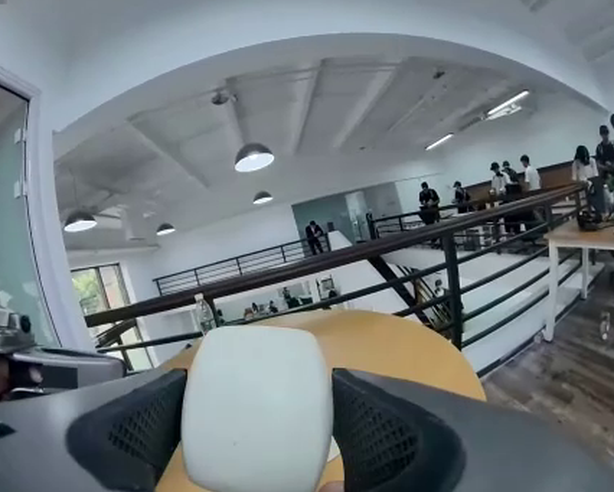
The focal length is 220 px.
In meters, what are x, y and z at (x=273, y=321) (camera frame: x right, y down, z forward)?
(-0.150, 0.348, 0.963)

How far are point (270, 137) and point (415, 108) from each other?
11.703 feet

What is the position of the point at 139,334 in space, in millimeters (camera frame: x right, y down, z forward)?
(-4948, 2636, 4971)

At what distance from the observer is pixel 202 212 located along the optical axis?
609.3 centimetres

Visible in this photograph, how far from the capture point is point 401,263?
5.645 m

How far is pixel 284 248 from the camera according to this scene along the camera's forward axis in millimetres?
6620

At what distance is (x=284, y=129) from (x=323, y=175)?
220.8 centimetres

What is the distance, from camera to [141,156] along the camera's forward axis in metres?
3.322

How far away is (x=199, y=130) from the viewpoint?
353.5 centimetres

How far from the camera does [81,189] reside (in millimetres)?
2872

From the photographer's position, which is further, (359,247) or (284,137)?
(284,137)

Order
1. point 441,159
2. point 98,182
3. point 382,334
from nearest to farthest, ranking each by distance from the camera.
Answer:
point 382,334, point 98,182, point 441,159

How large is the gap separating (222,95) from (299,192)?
4500mm

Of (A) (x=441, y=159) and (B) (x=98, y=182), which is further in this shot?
(A) (x=441, y=159)

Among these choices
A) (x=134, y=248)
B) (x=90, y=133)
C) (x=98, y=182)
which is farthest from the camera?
(x=134, y=248)

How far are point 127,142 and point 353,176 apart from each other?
606.7cm

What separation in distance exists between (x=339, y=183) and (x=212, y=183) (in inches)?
153.57

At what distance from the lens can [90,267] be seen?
3937mm

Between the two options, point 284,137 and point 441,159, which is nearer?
point 284,137

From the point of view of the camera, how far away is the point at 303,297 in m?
6.529

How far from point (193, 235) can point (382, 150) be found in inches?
261.53

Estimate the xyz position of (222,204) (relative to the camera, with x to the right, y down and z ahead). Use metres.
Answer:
(-2.505, -1.302, 6.196)

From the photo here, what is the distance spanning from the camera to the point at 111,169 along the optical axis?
3.101 m
